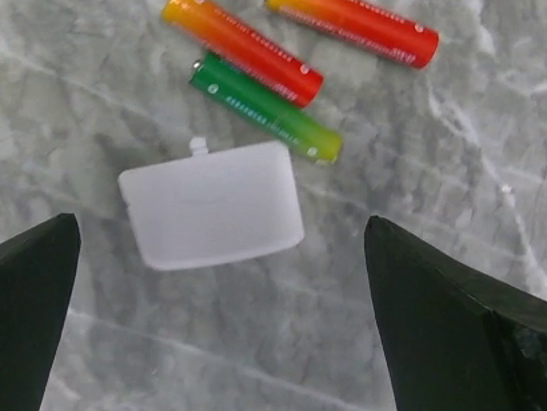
From where the picture was taken, the spot at pixel (14, 202) is about one hundred fifty-two millimetres away.
The spot at pixel (530, 140) lies at roughly one hundred fifty-two millimetres from the camera.
The camera sees the spot at pixel (512, 136) at a depth of one hundred fifty-two millimetres.
The spot at pixel (404, 116) lies at roughly one hundred forty-six millimetres from the camera.
The range from the camera to the spot at pixel (259, 50) is one hundred twenty-six millimetres.
Looking at the spot at pixel (8, 94) and the spot at pixel (180, 266), the camera sits closer to the spot at pixel (8, 94).
